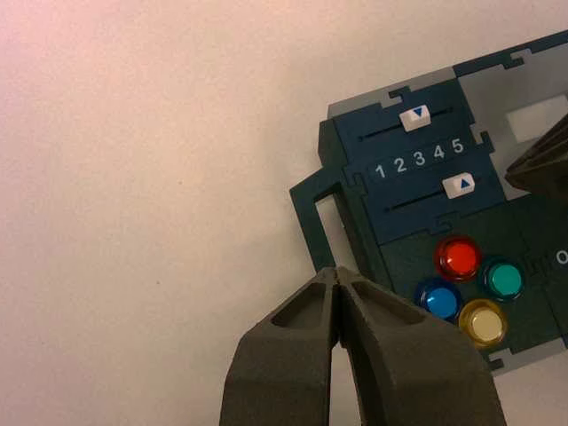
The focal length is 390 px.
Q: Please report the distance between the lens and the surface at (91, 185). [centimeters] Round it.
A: ~37 centimeters
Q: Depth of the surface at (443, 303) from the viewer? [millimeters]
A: ~246 millimeters
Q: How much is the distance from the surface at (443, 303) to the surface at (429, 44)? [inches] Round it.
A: ~10 inches
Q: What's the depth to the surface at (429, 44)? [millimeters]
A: ~367 millimeters
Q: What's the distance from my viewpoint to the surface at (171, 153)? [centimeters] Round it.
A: ~37 centimeters
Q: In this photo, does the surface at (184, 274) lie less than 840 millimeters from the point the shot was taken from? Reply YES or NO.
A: YES
